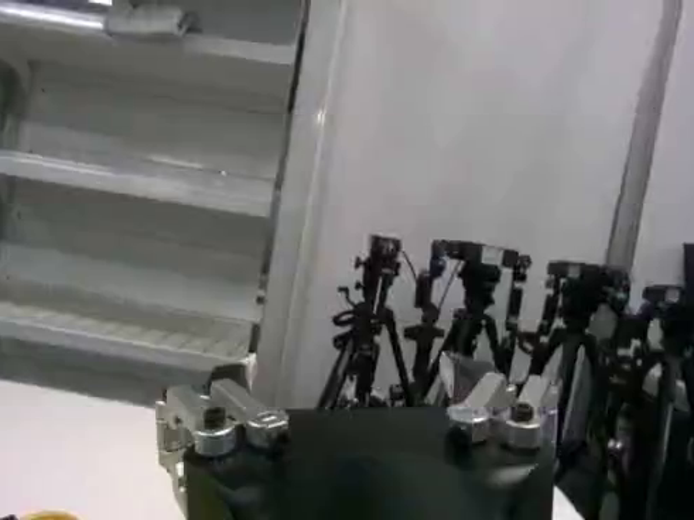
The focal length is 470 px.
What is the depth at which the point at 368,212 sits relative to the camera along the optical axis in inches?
61.01

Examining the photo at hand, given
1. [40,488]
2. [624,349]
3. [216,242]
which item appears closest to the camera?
[40,488]

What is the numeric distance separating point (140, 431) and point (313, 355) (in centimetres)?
102.8

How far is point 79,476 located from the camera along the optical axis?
415 mm

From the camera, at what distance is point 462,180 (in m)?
1.565

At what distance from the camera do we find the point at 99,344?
3.336 feet

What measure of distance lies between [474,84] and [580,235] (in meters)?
0.620

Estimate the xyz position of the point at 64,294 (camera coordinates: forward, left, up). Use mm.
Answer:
(1338, 821, -100)

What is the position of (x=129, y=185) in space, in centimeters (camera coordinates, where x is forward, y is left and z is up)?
(104.0, 48.7, 16.5)

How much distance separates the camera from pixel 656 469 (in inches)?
43.36

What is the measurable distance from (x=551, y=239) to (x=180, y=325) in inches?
47.86

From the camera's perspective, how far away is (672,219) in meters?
1.591

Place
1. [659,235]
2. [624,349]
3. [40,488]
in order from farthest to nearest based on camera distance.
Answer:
1. [659,235]
2. [624,349]
3. [40,488]

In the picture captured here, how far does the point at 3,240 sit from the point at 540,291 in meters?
1.713

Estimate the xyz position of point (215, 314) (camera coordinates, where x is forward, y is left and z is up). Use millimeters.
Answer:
(1386, 391, -162)

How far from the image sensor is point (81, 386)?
137.1cm

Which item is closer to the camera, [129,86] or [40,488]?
[40,488]

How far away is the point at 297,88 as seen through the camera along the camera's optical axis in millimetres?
903

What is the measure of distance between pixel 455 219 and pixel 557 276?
40.1 centimetres

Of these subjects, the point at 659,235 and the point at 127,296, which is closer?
the point at 127,296

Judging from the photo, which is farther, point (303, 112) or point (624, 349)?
point (303, 112)

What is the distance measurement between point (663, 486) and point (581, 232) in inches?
31.46

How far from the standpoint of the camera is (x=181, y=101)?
141.3 cm
